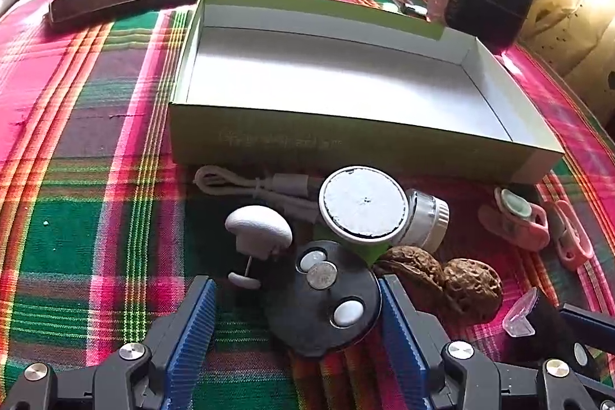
| the black round disc width | 3.9 cm |
| est. distance the open green box at (x=341, y=145) to the white mushroom-shaped knob at (x=258, y=229) | 6.0 cm |
| farther one between the open green box and the black round disc | The open green box |
